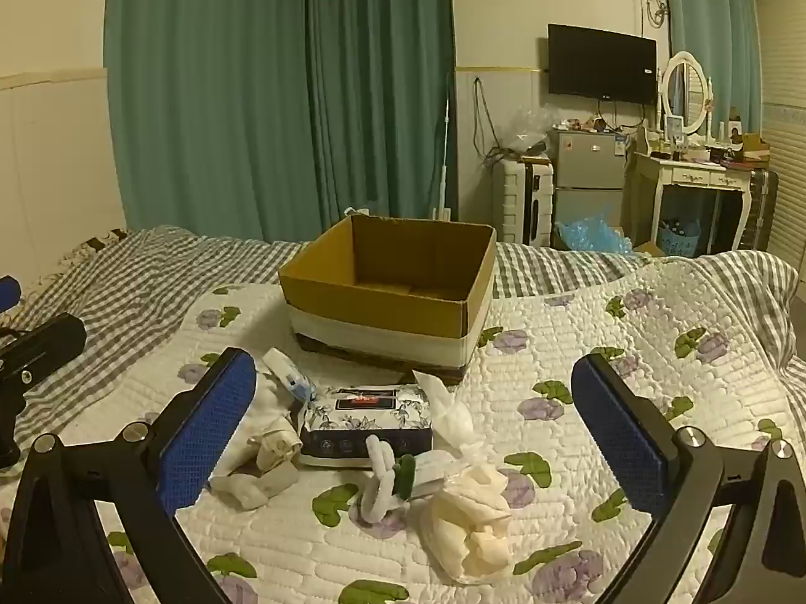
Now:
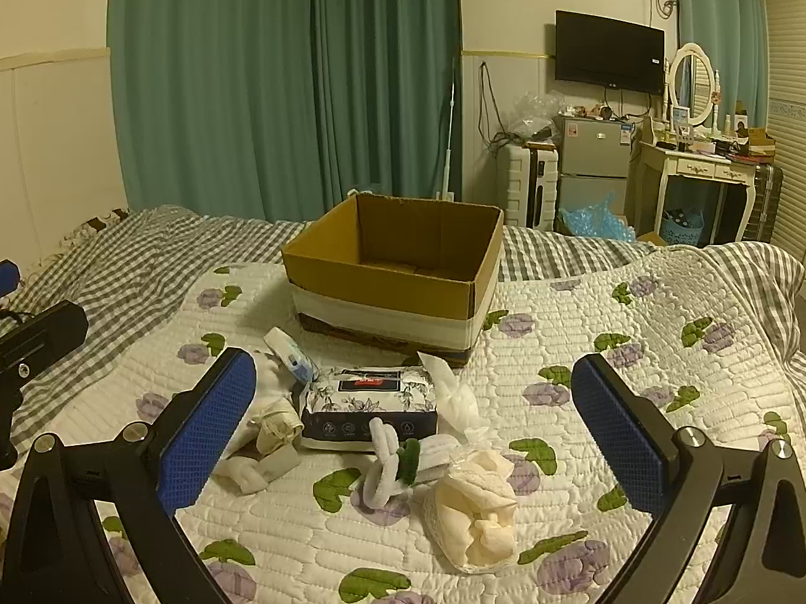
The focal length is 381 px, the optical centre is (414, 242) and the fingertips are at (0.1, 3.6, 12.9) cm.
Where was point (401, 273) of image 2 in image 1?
[395, 293]
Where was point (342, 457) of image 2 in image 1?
[340, 473]
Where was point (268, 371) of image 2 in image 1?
[267, 391]
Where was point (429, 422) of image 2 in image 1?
[424, 439]
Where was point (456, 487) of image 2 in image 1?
[451, 501]
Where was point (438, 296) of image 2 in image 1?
[432, 315]
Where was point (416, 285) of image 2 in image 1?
[410, 306]
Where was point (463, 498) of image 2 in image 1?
[458, 511]
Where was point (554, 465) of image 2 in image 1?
[549, 477]
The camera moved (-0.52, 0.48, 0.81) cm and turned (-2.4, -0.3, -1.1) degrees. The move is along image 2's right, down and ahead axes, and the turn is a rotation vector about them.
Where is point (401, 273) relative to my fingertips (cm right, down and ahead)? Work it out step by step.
In image 1: (395, 293)
Lens distortion: small
Without the rotation = (395, 293) rotated by (2.4, 0.3, 1.1) degrees = (396, 276)
Parallax in x = 396 - 401 = -5 px, too small to triangulate
Depth ~ 35.8 cm
Right of the camera = (x - centre x) * depth / focal length = (401 - 414) * 35.8 / 381 = -1.2 cm
Down from the camera = (y - centre y) * depth / focal length = (273 - 242) * 35.8 / 381 = 2.9 cm
From the fingertips = (right, down, depth) - fingertips = (-1.2, 2.9, 35.8) - (0.1, 3.6, 12.9) = (-1.3, -0.7, 22.9) cm
If I closed now, would that point be between the fingertips? no
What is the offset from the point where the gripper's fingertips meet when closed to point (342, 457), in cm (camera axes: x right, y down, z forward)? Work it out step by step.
In image 1: (340, 473)
Lens distortion: too large to triangulate
Depth ~ 27.4 cm
Right of the camera ~ -6.0 cm
Down from the camera ~ 17.8 cm
From the fingertips = (right, down, depth) - fingertips = (-6.0, 17.8, 27.4) - (0.1, 3.6, 12.9) = (-6.1, 14.2, 14.5) cm
If I closed now, would that point be between the fingertips? no
